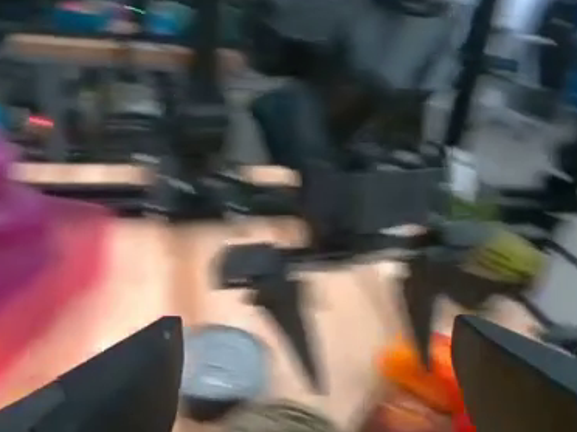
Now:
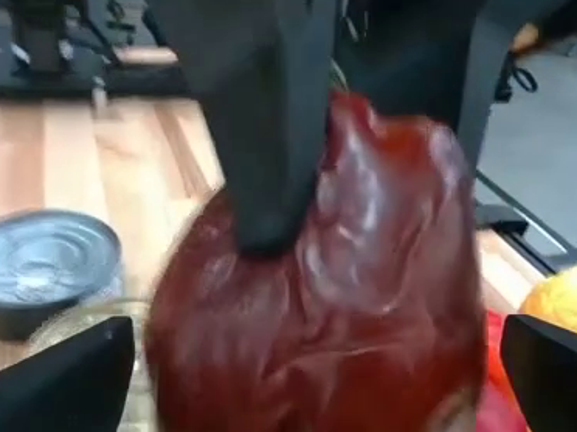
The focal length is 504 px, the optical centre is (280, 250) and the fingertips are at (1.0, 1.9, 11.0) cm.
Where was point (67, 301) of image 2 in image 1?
[236, 396]
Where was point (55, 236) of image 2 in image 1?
[223, 345]
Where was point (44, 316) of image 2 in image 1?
[220, 406]
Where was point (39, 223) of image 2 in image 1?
[213, 336]
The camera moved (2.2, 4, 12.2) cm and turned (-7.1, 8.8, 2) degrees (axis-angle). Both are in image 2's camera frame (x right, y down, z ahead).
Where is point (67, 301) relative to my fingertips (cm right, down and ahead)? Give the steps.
In image 1: (236, 396)
Lens distortion: small
With the camera's turn undone = (236, 396) rotated by (7.1, -8.8, -2) degrees = (163, 336)
Disparity in x = 163 - 67 = 96 px
Pixels from centre = 163 - 280 = -117 px
Depth = (focal length × move right - pixels from centre × move ahead) / disparity = (504 × 2.2 - (-117) × 12.2) / 96 = (1108.8 - (-1427.4)) / 96 = 2536.2 / 96 = 26.4 cm
Right of the camera = (x - centre x) × depth / focal length = (67 - 280) × 26.4 / 504 = -11.2 cm
Down from the camera = (y - centre y) × depth / focal length = (301 - 250) × 26.4 / 504 = 2.7 cm
Offset = (right, down, depth) - fingertips = (-11.2, 2.7, 26.4) - (1.0, 1.9, 11.0) = (-12.2, 0.8, 15.4) cm
If I closed now, would that point be between the fingertips? no
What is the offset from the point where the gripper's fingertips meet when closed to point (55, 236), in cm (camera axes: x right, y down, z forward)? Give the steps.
In image 1: (223, 345)
Lens distortion: small
With the camera's turn undone = (223, 345) rotated by (7.1, -8.8, -2) degrees = (146, 287)
Disparity in x = 146 - 55 = 91 px
Pixels from centre = 146 - 280 = -134 px
Depth = (focal length × move right - pixels from centre × move ahead) / disparity = (504 × 2.2 - (-134) × 12.2) / 91 = (1108.8 - (-1634.8)) / 91 = 2743.6 / 91 = 30.1 cm
Right of the camera ≈ -13.6 cm
Down from the camera ≈ -0.9 cm
Offset = (right, down, depth) - fingertips = (-13.6, -0.9, 30.1) - (1.0, 1.9, 11.0) = (-14.6, -2.8, 19.1) cm
If I closed now, would that point be between the fingertips? no
